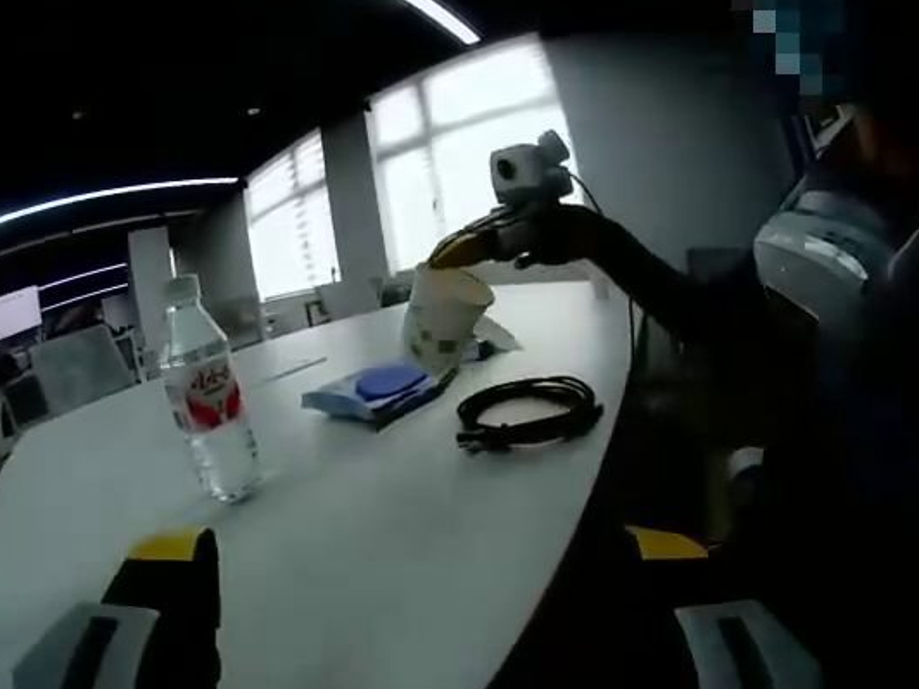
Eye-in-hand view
The patterned paper cup at 444,316 width, in mm? roughly 60 millimeters
How far is the white table at 363,549 from the patterned paper cup at 444,316, in mm? roughly 186 millimeters
Please, the length of the patterned paper cup at 444,316, in mm? roughly 99 millimeters
what is distance of the white table at 363,549 to the camera
Measure in mm. roughly 192 millimeters
